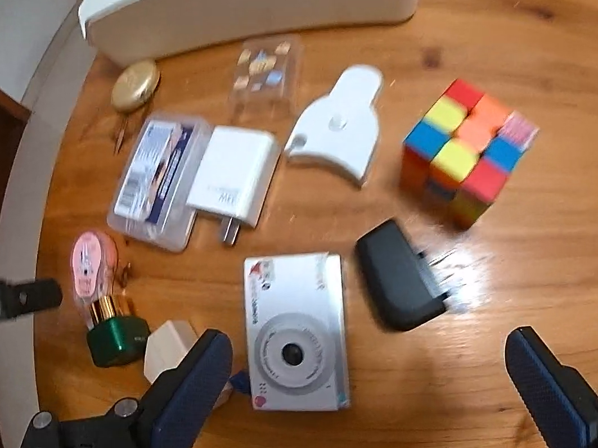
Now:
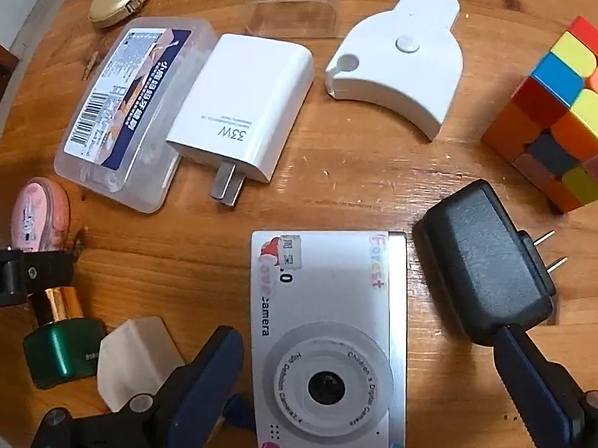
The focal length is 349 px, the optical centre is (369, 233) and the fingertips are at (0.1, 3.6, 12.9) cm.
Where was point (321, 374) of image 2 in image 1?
[289, 345]
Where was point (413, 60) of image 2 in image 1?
[342, 134]
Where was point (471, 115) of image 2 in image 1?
[394, 163]
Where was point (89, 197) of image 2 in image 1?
[132, 242]
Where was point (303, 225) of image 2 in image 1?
[278, 252]
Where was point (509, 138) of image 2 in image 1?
[413, 180]
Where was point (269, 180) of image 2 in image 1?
[255, 225]
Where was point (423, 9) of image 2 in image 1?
[351, 90]
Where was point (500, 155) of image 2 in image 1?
[412, 191]
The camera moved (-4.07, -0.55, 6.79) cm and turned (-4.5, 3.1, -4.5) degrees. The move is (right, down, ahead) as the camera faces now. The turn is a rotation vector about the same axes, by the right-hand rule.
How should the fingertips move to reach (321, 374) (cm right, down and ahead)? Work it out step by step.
Match in image 1: (289, 345)
Lens distortion: small
Without the rotation = (289, 345) rotated by (4.5, -3.1, 4.5) degrees = (263, 310)
Parallax in y = 310 - 374 = -64 px
Pixels from centre = 310 - 233 = 77 px
Depth = (focal length · move down - pixels from centre · move ahead) / parallax = (349 · (-0.55) - 77 · 6.79) / (-64) = (-191.95 - 522.83) / (-64) = -714.78 / (-64) = 11.2 cm
Right of the camera ≈ -1.7 cm
Down from the camera ≈ 4.8 cm
From the fingertips = (right, down, depth) - fingertips = (-1.7, 4.8, 11.2) - (0.1, 3.6, 12.9) = (-1.8, 1.2, -1.7) cm
Would the fingertips close on that exact spot? yes
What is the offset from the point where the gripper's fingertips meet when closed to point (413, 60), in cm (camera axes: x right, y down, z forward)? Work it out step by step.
Match in image 1: (342, 134)
Lens distortion: large, but it has little effect on this depth
Without the rotation = (342, 134) rotated by (4.5, -3.1, 4.5) degrees = (331, 100)
Parallax in x = 331 - 413 = -82 px
Pixels from centre = 331 - 369 = -38 px
Depth = (focal length · move right - pixels from centre · move ahead) / parallax = (349 · (-4.07) - (-38) · 6.79) / (-82) = (-1420.43 - (-258.02)) / (-82) = -1162.41 / (-82) = 14.2 cm
Right of the camera ≈ 2.0 cm
Down from the camera ≈ -7.8 cm
From the fingertips = (right, down, depth) - fingertips = (2.0, -7.8, 14.2) - (0.1, 3.6, 12.9) = (1.9, -11.4, 1.3) cm
Would the fingertips close on that exact spot? no
